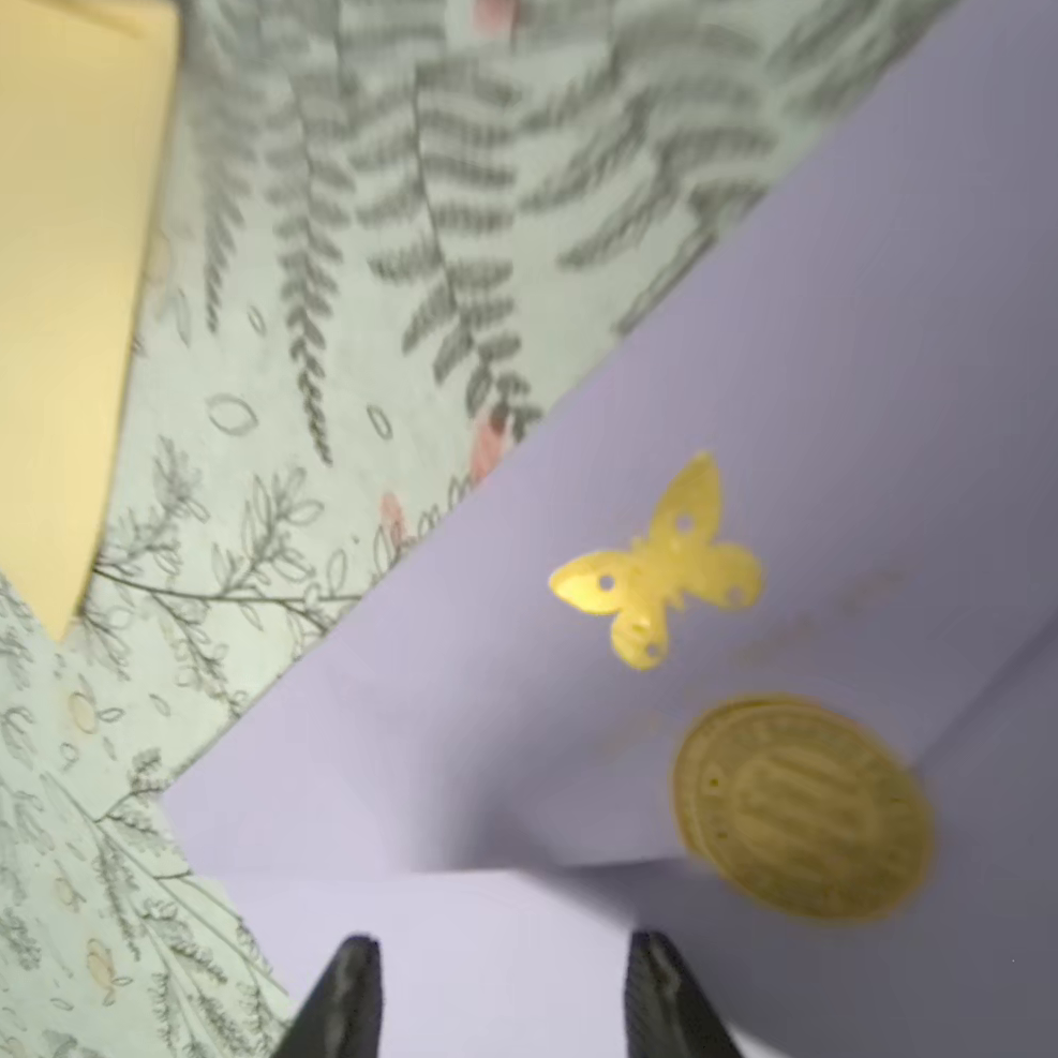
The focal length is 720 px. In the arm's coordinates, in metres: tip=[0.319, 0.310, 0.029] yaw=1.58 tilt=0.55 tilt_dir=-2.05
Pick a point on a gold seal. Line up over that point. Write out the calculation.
Gold seal: at (802, 806)
Spot straight below the gripper: (549, 914)
Gap right in the picture ≈ 0.032 m
Gap up in the picture ≈ 0.027 m
Picture right, in the arm's axes = (cos(yaw), sin(yaw)) = (cos(1.58), sin(1.58)) = (-0.009, 1.000)
Picture up, in the arm's axes = (-sin(yaw), cos(yaw)) = (-1.000, -0.009)
Move = gap right × picture right + gap up × picture up = 0.032 × (-0.009, 1.000) + 0.027 × (-1.000, -0.009) = (-0.027, 0.032) m
Goal = tip + move = (0.319, 0.310) + (-0.027, 0.032) = (0.292, 0.342) m
Length of the move = √((-0.027)² + 0.032²) = 0.042 m
Lined up already (within 0.02 m)? 0.042 ≥ 0.02, so no
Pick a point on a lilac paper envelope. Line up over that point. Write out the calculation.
Lilac paper envelope: at (987, 324)
Spot straight below the gripper: (549, 914)
Gap right in the picture ≈ 0.045 m
Gap up in the picture ≈ 0.076 m
Picture right, in the arm's axes = (cos(yaw), sin(yaw)) = (cos(1.58), sin(1.58)) = (-0.009, 1.000)
Picture up, in the arm's axes = (-sin(yaw), cos(yaw)) = (-1.000, -0.009)
Move = gap right × picture right + gap up × picture up = 0.045 × (-0.009, 1.000) + 0.076 × (-1.000, -0.009) = (-0.076, 0.044) m
Goal = tip + move = (0.319, 0.310) + (-0.076, 0.044) = (0.243, 0.354) m
Length of the move = √((-0.076)² + 0.044²) = 0.088 m
Lined up already (within 0.02 m)? 0.088 ≥ 0.02, so no
